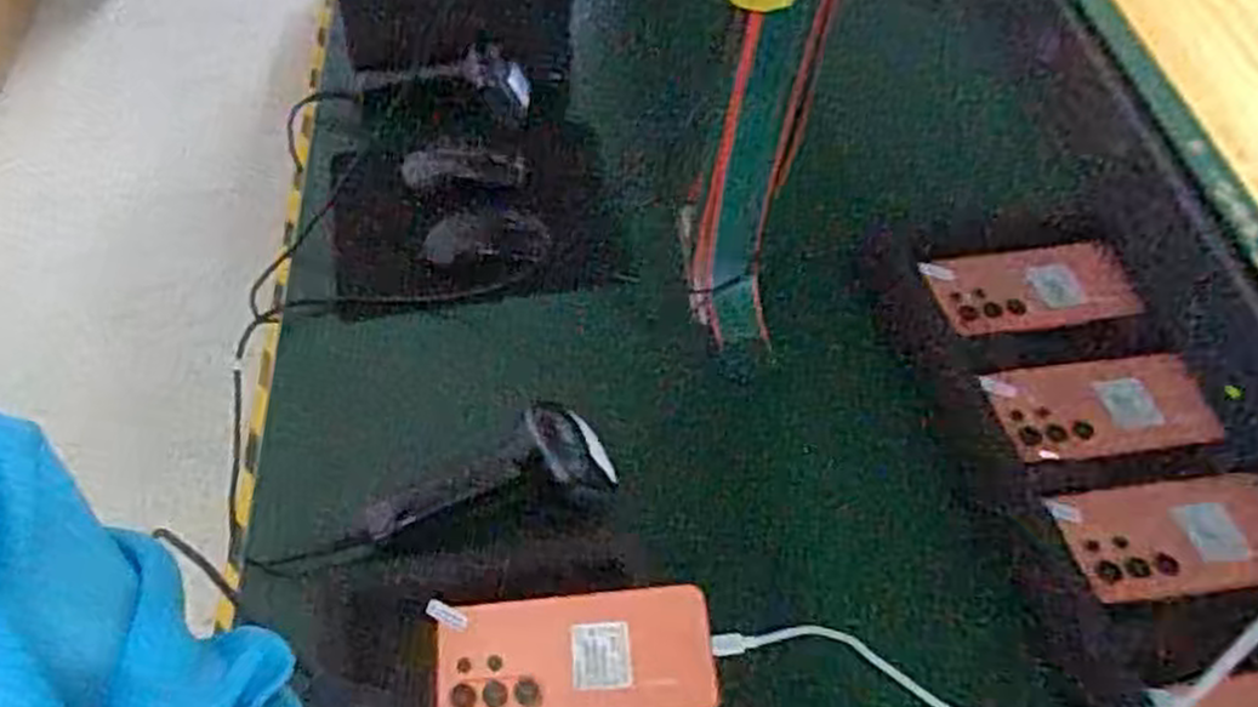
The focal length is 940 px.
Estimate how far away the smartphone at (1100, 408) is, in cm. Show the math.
Edges: (995, 421), (1204, 396)
True size parallel to the image plane ≈ 15.8 cm
Size in the image = sqrt((1204 - 995)^2 + (421 - 396)^2) = 210 px
Distance from the camera = focal length * true size / size in the image = 940 * 15.8 / 210 = 70.7 cm
